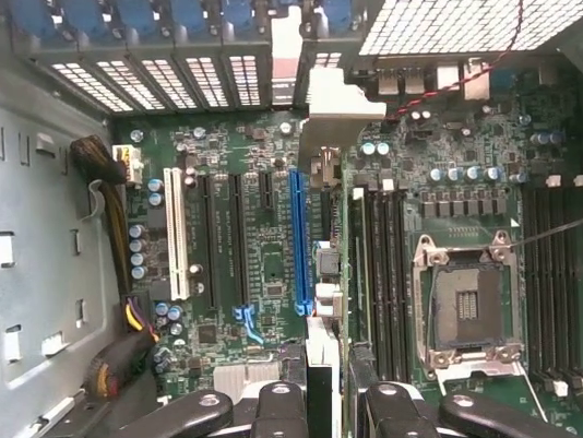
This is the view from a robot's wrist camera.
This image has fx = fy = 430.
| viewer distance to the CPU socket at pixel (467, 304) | 11.7 in |
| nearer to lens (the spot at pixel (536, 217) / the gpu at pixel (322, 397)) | the gpu at pixel (322, 397) |
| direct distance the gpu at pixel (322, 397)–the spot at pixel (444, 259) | 7.8 in |
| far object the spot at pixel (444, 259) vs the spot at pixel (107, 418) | the spot at pixel (444, 259) |
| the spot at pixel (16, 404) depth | 6.7 in |
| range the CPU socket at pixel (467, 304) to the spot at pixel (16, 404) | 10.5 in |
